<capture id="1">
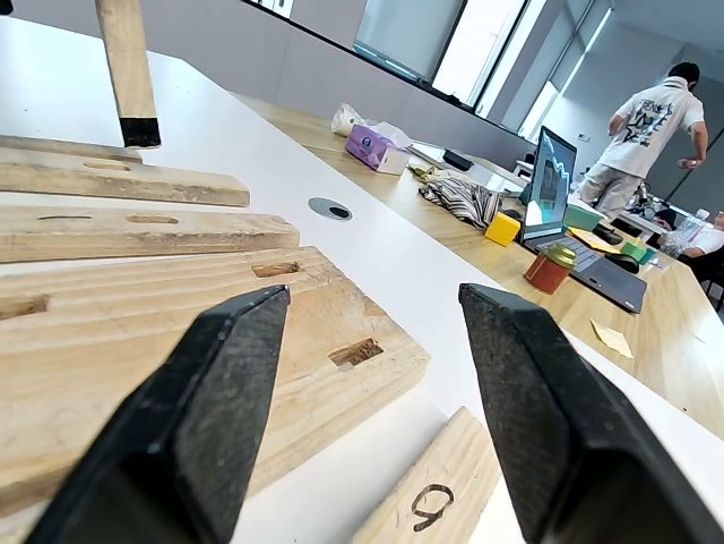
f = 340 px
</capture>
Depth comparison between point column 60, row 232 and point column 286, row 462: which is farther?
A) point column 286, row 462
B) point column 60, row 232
B
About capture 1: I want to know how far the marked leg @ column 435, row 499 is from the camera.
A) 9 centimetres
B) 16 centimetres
B
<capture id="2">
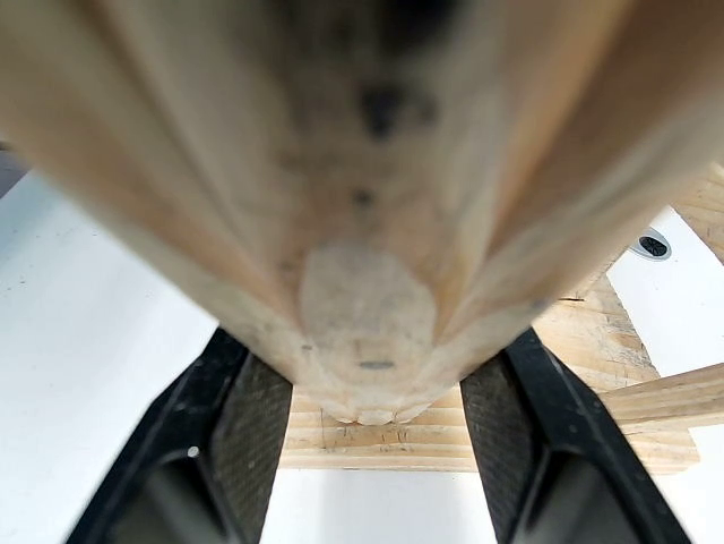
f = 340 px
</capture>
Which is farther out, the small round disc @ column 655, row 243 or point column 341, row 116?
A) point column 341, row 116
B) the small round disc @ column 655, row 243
B
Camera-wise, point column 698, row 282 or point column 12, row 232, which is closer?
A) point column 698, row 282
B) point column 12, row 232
B
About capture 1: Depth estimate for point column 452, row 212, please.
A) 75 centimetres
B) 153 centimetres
A
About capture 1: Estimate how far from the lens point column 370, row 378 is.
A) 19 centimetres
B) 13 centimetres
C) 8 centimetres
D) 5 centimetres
A
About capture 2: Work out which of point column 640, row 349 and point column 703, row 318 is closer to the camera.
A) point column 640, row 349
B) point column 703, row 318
A
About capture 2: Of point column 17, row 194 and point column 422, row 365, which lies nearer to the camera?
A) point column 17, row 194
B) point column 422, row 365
B
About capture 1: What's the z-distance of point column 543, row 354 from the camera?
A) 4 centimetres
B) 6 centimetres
B
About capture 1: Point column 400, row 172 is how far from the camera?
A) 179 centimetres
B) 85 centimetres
B
